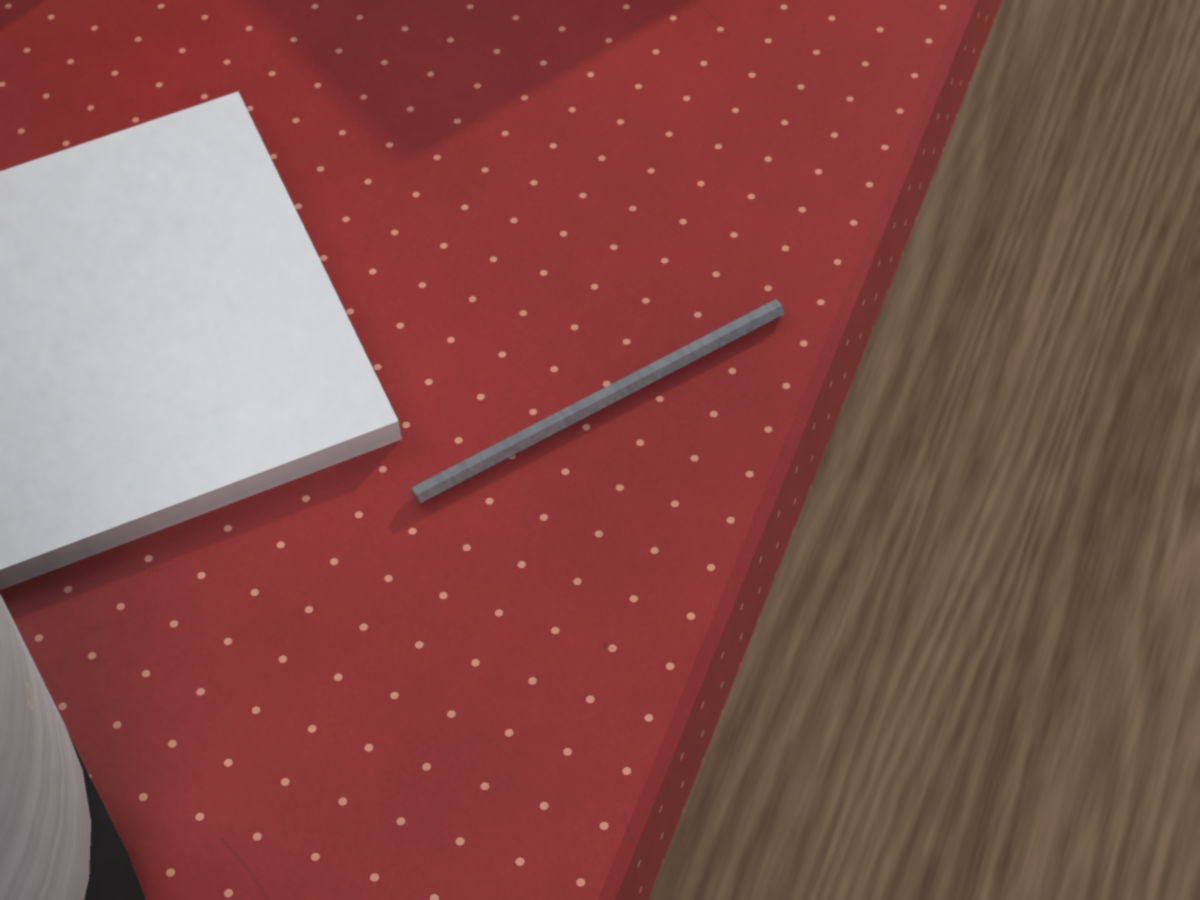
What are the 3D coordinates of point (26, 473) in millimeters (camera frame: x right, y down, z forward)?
(-93, 4, 362)

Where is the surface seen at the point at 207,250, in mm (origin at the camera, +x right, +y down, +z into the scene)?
(-68, -35, 388)

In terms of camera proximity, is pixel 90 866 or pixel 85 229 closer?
pixel 90 866

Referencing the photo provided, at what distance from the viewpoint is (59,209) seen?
1.296 ft

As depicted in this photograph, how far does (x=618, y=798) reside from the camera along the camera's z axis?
330 mm

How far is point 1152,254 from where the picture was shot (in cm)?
133.6

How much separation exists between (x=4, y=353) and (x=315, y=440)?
0.189 feet

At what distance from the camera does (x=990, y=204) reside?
1.364 metres

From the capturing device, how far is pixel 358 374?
0.371 m

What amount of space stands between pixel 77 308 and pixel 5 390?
0.020 meters

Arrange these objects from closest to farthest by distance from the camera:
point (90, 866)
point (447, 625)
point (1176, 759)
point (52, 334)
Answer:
point (90, 866), point (447, 625), point (52, 334), point (1176, 759)

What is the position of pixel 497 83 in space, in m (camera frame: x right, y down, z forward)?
(-0.019, -0.068, 0.416)

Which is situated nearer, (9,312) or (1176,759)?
(9,312)

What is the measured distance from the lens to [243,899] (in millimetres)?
323

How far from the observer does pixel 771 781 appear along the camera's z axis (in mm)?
1144

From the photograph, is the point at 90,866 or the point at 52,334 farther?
the point at 52,334

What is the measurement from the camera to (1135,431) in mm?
1262

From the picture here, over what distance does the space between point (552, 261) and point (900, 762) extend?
79.9cm

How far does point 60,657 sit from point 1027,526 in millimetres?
936

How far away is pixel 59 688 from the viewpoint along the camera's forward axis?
34.5cm

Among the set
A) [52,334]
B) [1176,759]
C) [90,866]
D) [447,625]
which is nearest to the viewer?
[90,866]

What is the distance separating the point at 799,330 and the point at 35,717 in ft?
0.533

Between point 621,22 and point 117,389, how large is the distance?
123 millimetres
